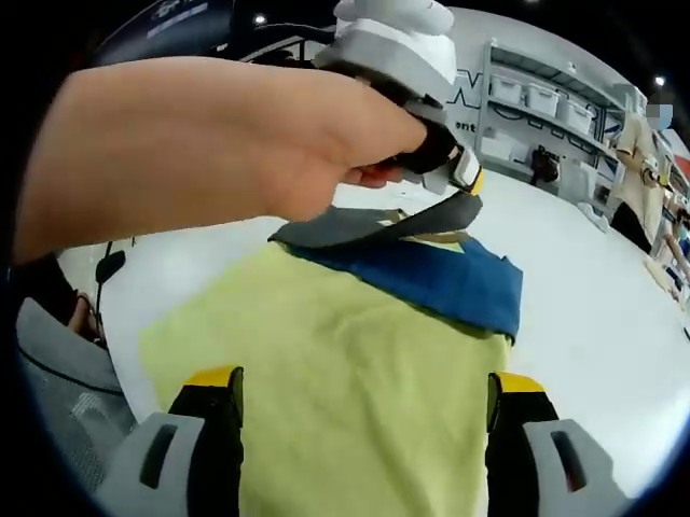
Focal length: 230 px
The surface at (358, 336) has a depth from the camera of 7.9 inches.
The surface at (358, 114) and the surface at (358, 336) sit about 6.9 inches from each other.
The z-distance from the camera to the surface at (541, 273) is 10.9 inches.
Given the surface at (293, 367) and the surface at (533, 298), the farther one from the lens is the surface at (533, 298).
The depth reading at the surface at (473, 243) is 12.3 inches.
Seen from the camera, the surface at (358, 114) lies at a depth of 2.7 inches.
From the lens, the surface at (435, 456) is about 4.5 inches away.
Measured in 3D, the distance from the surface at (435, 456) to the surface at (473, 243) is 11.4 inches.
